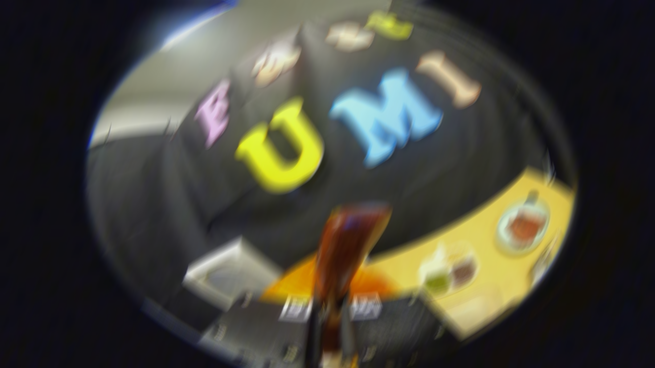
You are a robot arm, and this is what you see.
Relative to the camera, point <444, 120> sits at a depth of 45.7 cm.
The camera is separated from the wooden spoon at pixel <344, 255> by 6.6 cm.
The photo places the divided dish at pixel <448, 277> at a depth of 27.6 cm.
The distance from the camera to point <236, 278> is 25.0 cm.
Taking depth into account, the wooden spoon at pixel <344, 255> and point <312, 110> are 62.1 cm apart.
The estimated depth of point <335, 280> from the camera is 7.1 cm.
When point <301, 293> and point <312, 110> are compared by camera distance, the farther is point <312, 110>.
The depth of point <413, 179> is 53.4 cm.
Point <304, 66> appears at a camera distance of 53.6 cm.
